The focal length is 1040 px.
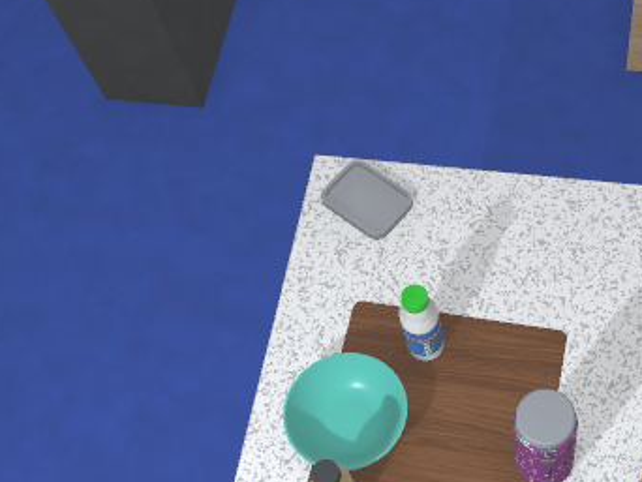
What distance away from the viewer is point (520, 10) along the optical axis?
2323 millimetres

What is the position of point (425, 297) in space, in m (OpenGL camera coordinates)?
(0.113, -0.061, -1.129)

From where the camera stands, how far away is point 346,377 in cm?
122.4

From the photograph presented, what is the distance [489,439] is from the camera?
46.05 inches

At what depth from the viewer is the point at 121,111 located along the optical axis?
237.7cm

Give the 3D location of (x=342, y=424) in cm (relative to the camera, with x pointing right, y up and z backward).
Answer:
(2.5, -21.5, -120.9)

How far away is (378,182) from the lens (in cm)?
136.5

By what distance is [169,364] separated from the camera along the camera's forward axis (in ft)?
6.729

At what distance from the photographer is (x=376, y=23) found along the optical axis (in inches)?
93.51

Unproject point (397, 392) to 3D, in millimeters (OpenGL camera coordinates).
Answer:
(87, -175, -1188)

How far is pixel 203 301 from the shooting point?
82.93 inches

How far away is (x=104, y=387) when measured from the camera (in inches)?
80.84
